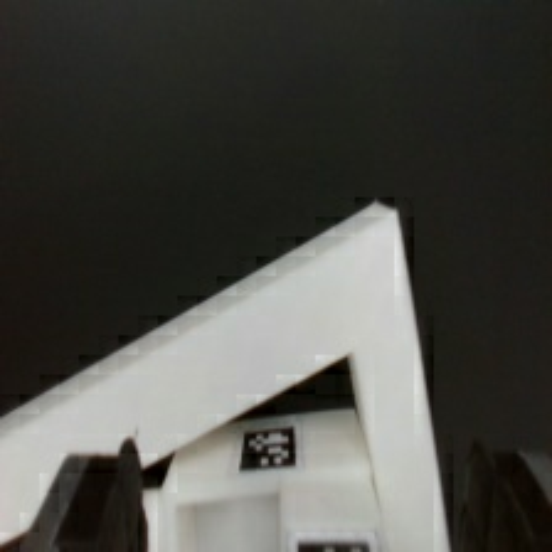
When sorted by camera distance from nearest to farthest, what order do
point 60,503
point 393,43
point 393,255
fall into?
point 60,503, point 393,255, point 393,43

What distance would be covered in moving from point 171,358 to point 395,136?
0.092 metres

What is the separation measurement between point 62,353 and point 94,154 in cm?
4.7

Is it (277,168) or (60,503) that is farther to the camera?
(277,168)

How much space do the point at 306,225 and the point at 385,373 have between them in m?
0.044

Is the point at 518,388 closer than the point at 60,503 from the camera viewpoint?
No

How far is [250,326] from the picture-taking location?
0.125 m

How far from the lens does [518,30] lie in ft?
0.464

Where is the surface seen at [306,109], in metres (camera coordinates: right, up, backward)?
(0.010, 0.034, -0.145)

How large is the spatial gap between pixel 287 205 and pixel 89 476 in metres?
0.091

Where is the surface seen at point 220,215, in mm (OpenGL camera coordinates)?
(-23, 12, -149)

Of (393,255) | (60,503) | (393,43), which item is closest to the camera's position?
(60,503)

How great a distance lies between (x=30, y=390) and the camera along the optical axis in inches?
6.15

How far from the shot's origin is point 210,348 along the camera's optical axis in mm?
126

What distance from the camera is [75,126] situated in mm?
147

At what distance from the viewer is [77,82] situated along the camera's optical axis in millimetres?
145

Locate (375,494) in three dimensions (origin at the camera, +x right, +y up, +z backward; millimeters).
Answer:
(32, -42, -129)

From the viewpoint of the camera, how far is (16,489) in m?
0.133

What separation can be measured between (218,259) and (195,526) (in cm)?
6.2

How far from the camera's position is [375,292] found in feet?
0.405

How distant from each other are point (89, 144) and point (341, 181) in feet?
0.313

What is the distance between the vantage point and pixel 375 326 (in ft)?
0.408

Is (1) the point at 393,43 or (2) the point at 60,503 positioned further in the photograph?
(1) the point at 393,43
